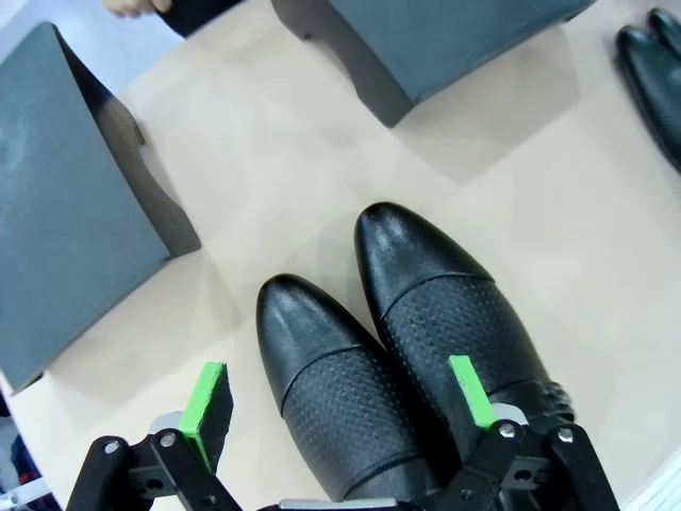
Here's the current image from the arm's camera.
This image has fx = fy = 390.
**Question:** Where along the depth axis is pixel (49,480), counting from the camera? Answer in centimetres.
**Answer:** Roughly 27.5 cm.

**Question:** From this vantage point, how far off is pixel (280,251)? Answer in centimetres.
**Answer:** Roughly 28.1 cm.

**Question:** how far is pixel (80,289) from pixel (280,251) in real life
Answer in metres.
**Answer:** Roughly 0.147 m.

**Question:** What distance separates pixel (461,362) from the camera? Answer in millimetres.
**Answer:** Roughly 124 mm.

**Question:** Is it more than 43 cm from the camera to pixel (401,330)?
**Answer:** No.

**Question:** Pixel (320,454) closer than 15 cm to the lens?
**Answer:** No.

